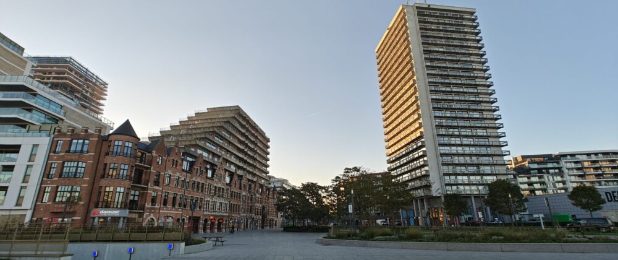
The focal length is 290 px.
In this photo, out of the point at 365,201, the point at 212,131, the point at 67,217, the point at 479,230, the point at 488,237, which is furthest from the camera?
the point at 212,131

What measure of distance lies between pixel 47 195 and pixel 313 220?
43.6 m

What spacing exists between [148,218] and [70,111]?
99.7ft

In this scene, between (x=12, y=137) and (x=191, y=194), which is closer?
(x=12, y=137)

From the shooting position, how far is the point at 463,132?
76.5 m

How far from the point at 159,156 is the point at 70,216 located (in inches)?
504

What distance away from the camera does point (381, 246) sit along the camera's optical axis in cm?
2095

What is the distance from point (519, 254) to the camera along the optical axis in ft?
52.3

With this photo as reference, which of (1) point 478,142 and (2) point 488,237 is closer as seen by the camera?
(2) point 488,237

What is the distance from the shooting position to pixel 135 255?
2002 cm

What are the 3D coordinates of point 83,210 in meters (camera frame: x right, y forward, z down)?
(-27.54, 35.50, 9.78)

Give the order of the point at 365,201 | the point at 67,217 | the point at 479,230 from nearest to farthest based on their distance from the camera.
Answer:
the point at 479,230, the point at 67,217, the point at 365,201

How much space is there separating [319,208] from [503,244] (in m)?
45.4

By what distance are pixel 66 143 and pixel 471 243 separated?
155 feet

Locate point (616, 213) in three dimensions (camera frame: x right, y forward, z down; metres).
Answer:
(57.40, 54.22, 15.63)

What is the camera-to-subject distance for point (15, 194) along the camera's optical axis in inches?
1438

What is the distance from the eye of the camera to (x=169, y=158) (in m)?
46.5

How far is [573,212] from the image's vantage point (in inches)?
2457

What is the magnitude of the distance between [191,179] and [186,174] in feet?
5.97

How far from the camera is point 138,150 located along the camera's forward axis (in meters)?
41.7

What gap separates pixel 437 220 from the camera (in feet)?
231

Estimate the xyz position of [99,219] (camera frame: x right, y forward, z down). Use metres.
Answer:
(-26.03, 36.03, 11.08)

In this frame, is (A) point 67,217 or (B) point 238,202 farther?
(B) point 238,202
